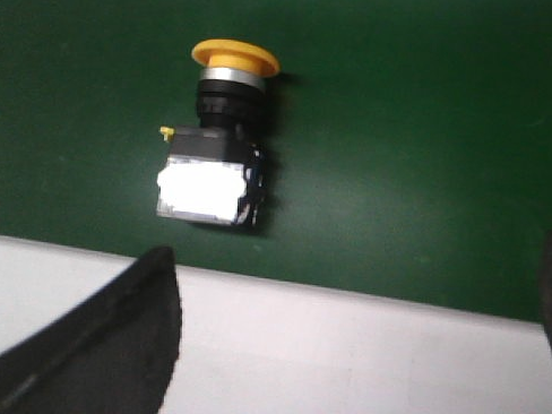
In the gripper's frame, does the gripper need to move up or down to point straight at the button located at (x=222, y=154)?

Down.

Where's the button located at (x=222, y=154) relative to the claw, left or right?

Left.

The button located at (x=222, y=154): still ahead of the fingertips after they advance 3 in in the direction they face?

Yes.

